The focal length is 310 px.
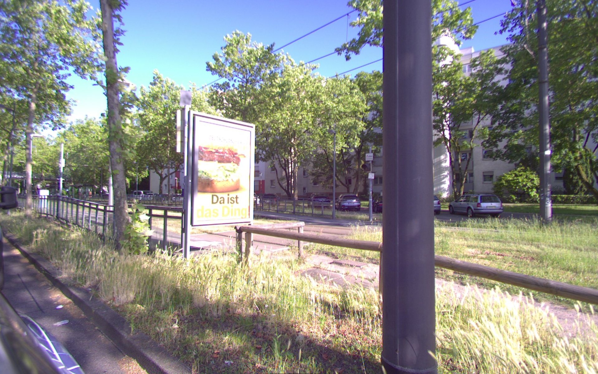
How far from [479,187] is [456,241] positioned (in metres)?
34.6

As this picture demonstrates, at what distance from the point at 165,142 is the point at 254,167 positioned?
32.4 metres

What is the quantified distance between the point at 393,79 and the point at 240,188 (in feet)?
14.4

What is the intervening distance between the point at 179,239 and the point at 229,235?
166 cm

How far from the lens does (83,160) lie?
49.5 metres

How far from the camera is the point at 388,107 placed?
2.08 meters

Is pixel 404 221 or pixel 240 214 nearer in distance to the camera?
pixel 240 214

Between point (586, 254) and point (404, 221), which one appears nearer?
point (586, 254)

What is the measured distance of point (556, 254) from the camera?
6.17 m

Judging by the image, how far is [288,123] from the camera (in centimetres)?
2569

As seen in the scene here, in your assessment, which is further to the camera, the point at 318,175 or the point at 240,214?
the point at 318,175

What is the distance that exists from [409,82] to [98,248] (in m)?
8.25

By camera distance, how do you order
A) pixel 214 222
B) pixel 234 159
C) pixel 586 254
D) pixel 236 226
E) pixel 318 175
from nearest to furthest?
pixel 236 226 → pixel 214 222 → pixel 234 159 → pixel 586 254 → pixel 318 175

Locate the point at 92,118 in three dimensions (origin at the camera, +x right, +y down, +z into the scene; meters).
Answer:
(-31.72, -10.28, 48.80)

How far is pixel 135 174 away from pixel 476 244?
81710mm

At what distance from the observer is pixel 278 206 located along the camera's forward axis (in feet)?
63.5

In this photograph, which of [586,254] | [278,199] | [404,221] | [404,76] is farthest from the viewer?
[278,199]

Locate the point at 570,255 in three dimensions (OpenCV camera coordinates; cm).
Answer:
(539, 131, 606)

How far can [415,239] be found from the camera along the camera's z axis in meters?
8.91

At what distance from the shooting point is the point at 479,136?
3850 centimetres

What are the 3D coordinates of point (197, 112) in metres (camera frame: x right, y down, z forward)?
(-1.68, -1.23, 5.38)

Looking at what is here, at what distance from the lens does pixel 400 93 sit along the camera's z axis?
199 centimetres

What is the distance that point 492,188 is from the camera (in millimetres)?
37500
